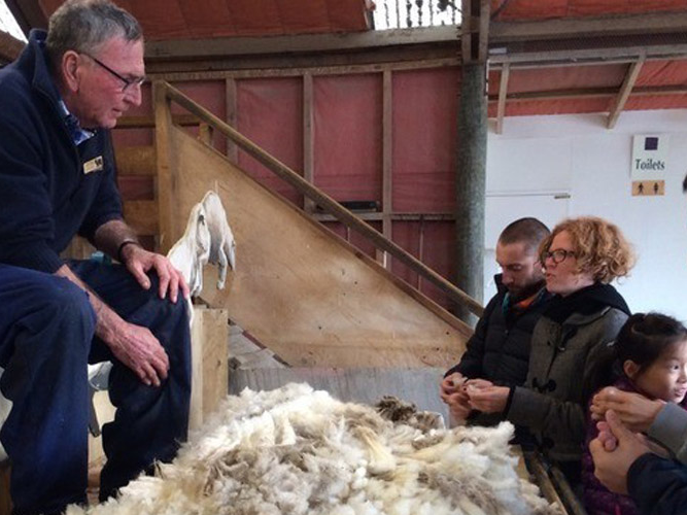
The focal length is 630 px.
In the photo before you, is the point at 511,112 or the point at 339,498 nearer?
the point at 339,498

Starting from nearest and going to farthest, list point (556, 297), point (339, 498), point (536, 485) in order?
point (339, 498)
point (536, 485)
point (556, 297)

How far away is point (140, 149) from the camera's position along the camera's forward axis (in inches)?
160

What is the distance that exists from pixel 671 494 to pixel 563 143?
5.96 metres

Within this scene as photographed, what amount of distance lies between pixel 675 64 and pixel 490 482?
5607 mm

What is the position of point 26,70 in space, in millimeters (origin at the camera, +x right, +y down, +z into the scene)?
(-819, -483, 1590)

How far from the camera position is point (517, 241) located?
7.30 ft

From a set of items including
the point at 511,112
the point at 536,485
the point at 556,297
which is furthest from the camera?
the point at 511,112

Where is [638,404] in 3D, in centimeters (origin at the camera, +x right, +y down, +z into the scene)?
(62, 31, 138)

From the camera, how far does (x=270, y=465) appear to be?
1181 mm

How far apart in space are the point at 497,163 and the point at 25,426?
591 cm

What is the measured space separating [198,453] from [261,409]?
34cm

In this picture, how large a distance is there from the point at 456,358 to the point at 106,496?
2572 millimetres

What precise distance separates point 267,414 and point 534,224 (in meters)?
1.26

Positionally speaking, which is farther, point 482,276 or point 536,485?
point 482,276

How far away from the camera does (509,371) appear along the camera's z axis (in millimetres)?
2078

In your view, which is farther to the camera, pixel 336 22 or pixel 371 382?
pixel 336 22

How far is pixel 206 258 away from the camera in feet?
9.25

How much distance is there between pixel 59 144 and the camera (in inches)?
63.0

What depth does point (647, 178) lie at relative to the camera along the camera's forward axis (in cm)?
644

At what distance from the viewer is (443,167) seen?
5.41 meters

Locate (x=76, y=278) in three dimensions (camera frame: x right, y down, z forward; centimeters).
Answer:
(-68, 5, 157)

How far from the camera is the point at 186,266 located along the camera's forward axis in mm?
2624
